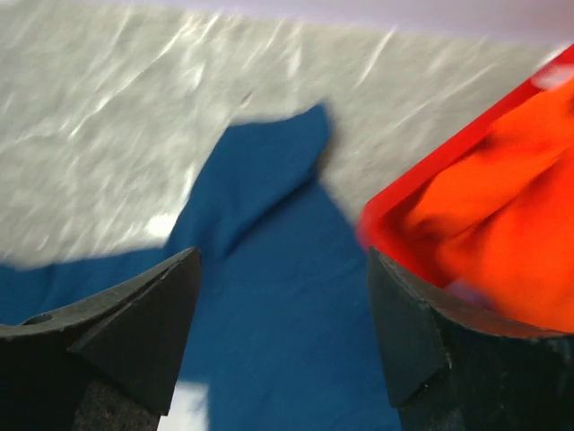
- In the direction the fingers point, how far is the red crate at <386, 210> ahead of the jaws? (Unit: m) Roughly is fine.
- ~0.07 metres
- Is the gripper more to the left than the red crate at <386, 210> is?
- yes
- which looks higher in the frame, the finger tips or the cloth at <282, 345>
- the finger tips
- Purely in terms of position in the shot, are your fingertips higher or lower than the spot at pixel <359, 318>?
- higher
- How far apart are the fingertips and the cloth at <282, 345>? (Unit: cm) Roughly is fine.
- ~18 centimetres
